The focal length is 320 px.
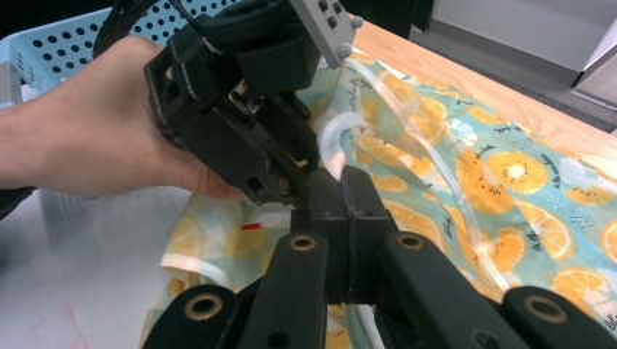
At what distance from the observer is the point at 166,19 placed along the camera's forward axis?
411mm

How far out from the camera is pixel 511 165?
276mm

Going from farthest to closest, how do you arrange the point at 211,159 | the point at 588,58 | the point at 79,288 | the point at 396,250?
the point at 588,58
the point at 79,288
the point at 211,159
the point at 396,250

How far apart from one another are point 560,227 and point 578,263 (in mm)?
29

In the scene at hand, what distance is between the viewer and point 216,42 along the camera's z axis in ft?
0.403

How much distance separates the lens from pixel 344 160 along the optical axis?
12.7cm

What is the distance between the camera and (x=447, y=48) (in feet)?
5.356

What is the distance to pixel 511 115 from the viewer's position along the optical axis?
35.3 centimetres

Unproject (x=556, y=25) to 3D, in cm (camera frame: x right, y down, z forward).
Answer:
(101.7, -60.8, 128.4)

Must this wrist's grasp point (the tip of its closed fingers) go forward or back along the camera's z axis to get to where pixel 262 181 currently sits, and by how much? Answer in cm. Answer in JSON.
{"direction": "forward", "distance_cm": 3.8}

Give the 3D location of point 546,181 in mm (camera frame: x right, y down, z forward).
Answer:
(199, 6, 262)

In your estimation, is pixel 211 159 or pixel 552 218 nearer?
pixel 211 159

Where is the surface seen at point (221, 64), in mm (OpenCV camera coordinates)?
(-36, -46, 133)

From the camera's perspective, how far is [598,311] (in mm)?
197

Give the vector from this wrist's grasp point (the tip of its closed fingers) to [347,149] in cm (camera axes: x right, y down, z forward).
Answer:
(0.9, -1.8, 3.0)

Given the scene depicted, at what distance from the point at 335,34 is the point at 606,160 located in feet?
1.110

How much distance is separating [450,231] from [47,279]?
0.991ft

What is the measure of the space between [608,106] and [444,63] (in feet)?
4.341

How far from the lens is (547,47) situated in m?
1.345

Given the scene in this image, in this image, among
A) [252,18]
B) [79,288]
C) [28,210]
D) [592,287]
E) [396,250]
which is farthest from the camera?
[28,210]

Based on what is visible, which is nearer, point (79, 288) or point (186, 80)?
point (186, 80)

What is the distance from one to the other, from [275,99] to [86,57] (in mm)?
338

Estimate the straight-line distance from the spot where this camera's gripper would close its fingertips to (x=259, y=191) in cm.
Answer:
5.3

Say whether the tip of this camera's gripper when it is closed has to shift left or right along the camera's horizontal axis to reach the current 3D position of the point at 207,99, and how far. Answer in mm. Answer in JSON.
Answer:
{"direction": "left", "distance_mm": 49}

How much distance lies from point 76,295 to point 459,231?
28.2cm

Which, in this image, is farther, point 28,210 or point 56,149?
point 28,210

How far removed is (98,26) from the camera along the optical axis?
14.66 inches
